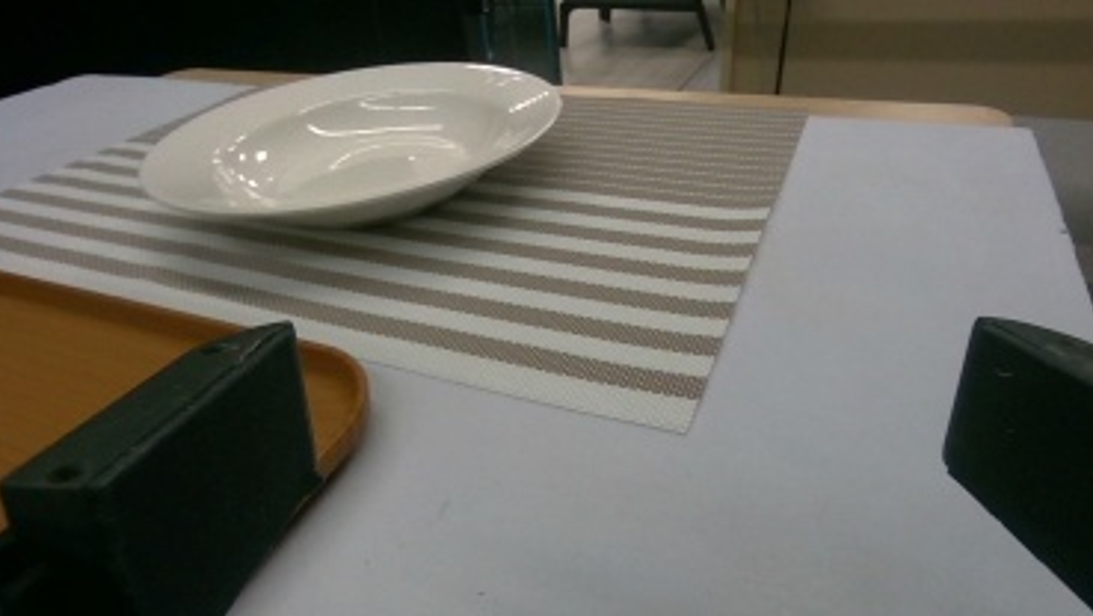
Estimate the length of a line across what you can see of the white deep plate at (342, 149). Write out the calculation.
Actual size: about 19.8 cm
Opposite edges: (140, 178), (554, 119)
Apparent size = sqrt((554 - 140)^2 + (178 - 119)^2) = 418 px
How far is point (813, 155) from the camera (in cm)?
35.3
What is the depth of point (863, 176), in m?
0.33
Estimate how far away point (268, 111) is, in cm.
38.3
